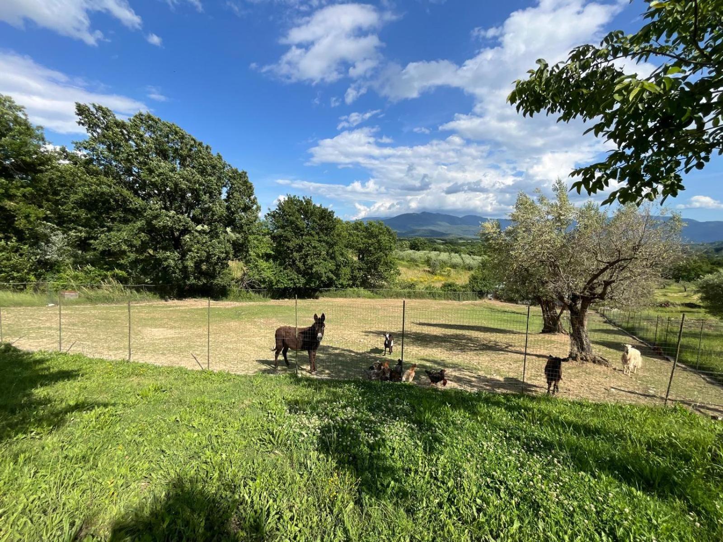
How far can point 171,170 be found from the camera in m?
24.1

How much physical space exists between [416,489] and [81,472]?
3045 millimetres

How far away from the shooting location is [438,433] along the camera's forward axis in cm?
343

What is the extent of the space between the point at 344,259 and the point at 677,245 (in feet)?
91.6

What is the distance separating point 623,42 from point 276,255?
31.3m

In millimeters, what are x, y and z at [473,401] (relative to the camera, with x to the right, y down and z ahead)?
(1897, 2219, 4855)

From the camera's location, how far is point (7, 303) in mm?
15977

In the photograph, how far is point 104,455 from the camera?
293 cm

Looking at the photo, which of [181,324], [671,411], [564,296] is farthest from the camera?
[181,324]

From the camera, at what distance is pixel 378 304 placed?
27469 millimetres

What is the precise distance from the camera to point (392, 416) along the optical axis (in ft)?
13.2

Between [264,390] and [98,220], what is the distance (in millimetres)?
27369

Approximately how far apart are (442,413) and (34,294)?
968 inches

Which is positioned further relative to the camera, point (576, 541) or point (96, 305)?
point (96, 305)

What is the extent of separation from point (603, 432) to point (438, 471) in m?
2.48

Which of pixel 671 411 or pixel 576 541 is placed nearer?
pixel 576 541

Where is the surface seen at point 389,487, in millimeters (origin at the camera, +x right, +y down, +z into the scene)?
(246, 1917, 2533)

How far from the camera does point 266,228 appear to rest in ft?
106

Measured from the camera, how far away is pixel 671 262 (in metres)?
9.80

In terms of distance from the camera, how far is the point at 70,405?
432 centimetres

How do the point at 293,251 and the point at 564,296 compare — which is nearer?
the point at 564,296

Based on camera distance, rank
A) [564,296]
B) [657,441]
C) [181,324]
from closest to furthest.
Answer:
[657,441] < [564,296] < [181,324]

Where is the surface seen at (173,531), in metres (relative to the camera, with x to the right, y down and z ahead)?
(-1.34, 1.85, 2.03)
